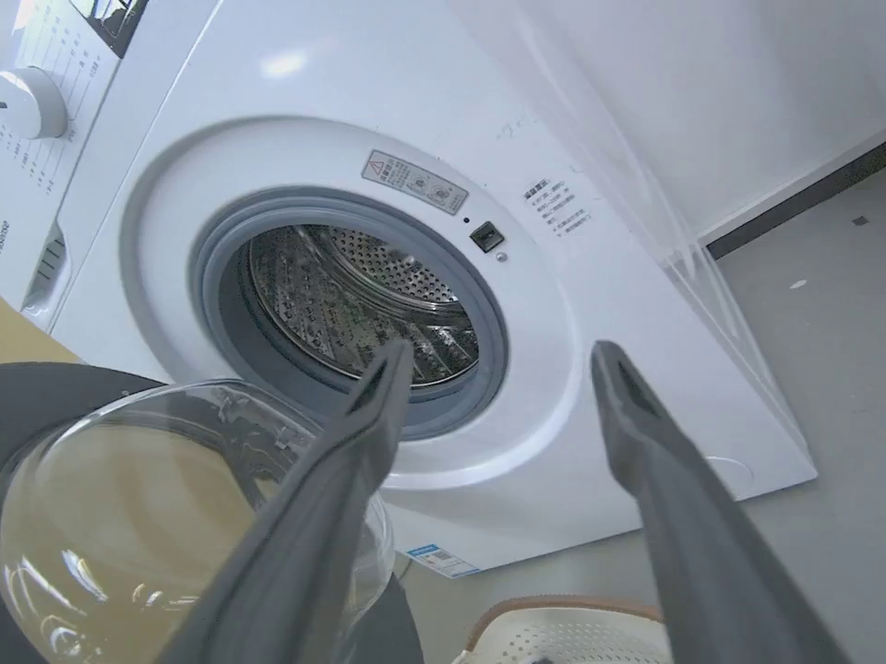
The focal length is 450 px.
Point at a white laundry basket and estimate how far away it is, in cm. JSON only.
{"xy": [562, 630], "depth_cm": 53.2}
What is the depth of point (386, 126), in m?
0.320
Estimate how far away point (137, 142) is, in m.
0.368
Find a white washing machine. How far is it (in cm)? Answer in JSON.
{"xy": [279, 192], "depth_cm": 38.9}
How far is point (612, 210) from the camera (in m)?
0.338
